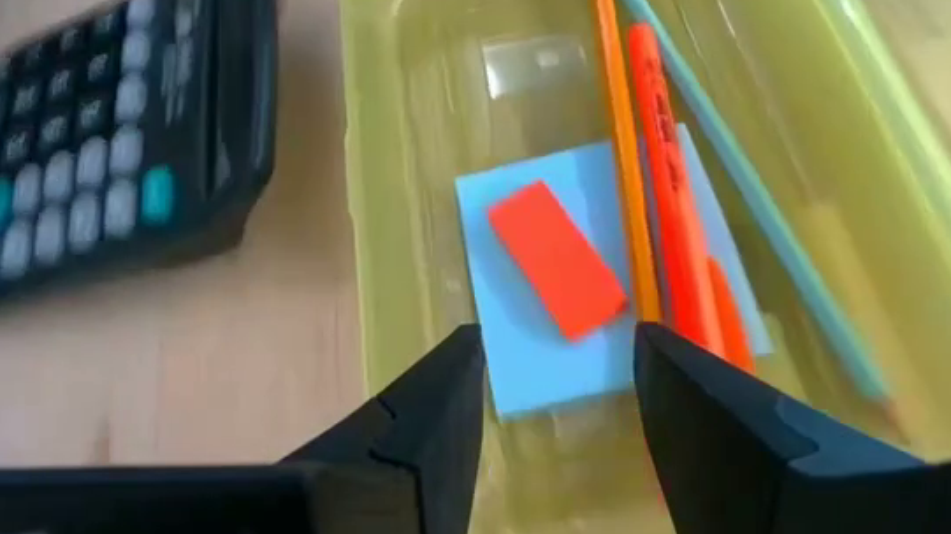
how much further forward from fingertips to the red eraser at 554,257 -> 54 mm in the pointing direction.
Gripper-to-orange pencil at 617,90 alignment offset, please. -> Move 22 mm to the right and 40 mm up to align with the orange pencil at 617,90.
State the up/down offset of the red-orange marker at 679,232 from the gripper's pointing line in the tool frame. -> Shift 7 mm up to line up.
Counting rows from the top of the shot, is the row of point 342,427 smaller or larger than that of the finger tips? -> The row number is larger for point 342,427.
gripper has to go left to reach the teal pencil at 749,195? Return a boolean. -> false
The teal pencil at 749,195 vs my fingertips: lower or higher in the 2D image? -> The teal pencil at 749,195 is higher in the 2D image.
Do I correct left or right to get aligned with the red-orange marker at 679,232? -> Hmm, right.
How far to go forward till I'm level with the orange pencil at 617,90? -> About 88 mm.
